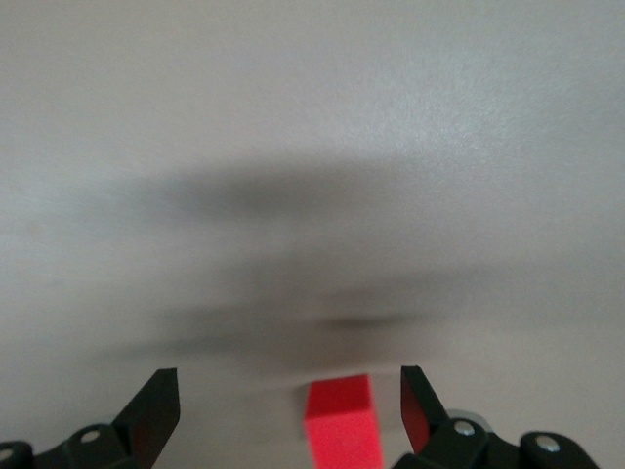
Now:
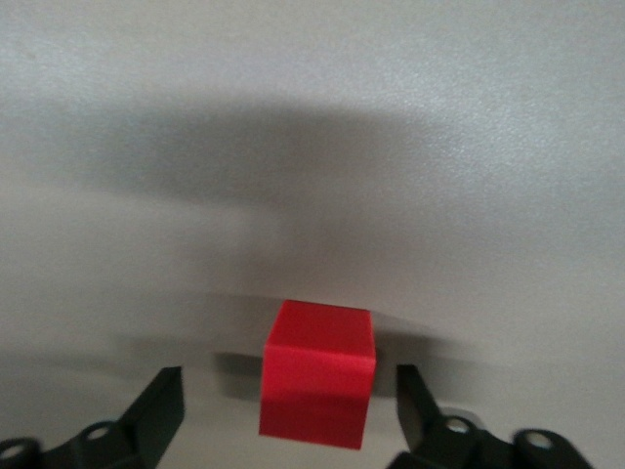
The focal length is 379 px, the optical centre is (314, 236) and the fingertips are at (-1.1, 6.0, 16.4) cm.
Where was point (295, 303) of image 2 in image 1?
[318, 383]
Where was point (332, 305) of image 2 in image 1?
[342, 377]
